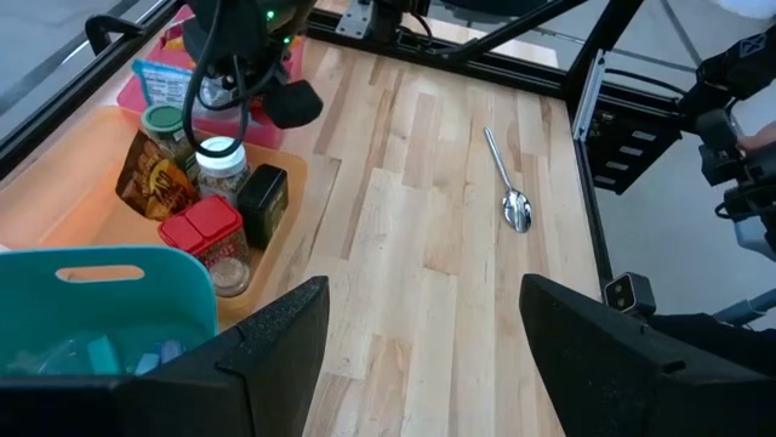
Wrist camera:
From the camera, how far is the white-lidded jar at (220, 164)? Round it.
Around 37 cm.

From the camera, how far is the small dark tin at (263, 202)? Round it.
Around 39 cm.

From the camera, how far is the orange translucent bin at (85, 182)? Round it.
Around 46 cm.

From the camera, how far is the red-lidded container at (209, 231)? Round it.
Around 36 cm.

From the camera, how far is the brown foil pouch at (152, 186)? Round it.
Around 38 cm.

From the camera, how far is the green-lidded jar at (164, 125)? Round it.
Around 39 cm.

